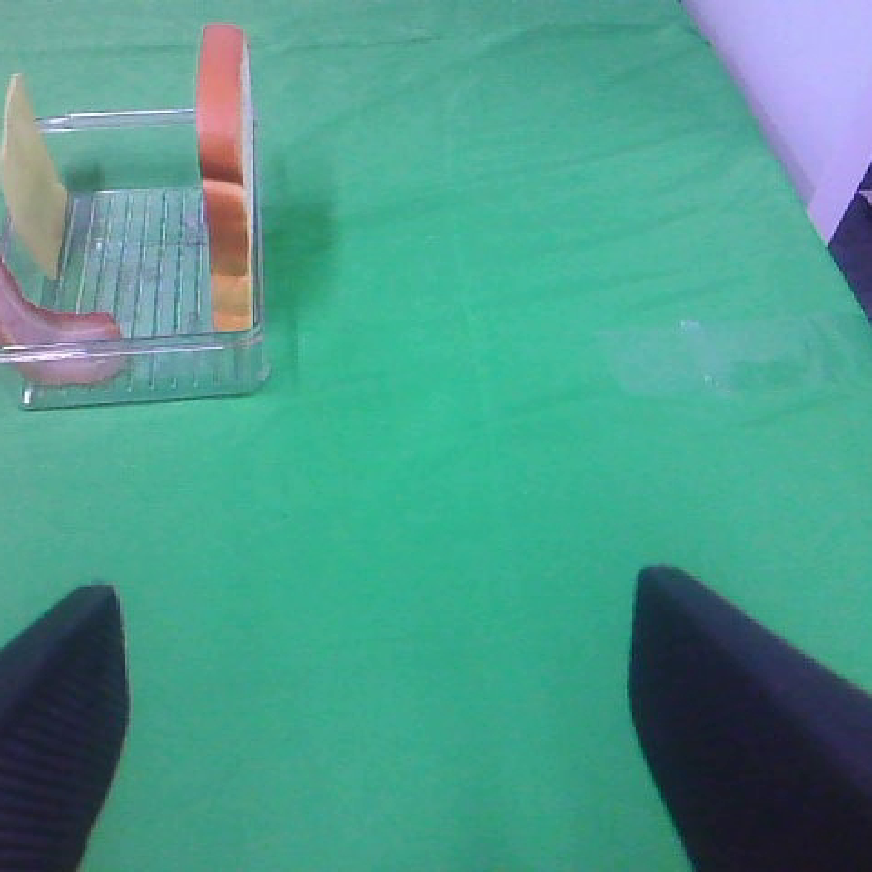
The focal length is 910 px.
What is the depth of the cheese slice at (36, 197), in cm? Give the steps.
Physical size ~ 9.4 cm
Opposite edges: (5, 98), (58, 268)
Size in pixels = sqrt((58 - 5)**2 + (268 - 98)**2) = 178 px
Distance = focal length * physical size / size in pixels = 910 * 9.4 / 178 = 48.1 cm
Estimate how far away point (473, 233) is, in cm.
54.4
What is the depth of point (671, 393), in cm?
46.5
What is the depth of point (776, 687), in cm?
8.7
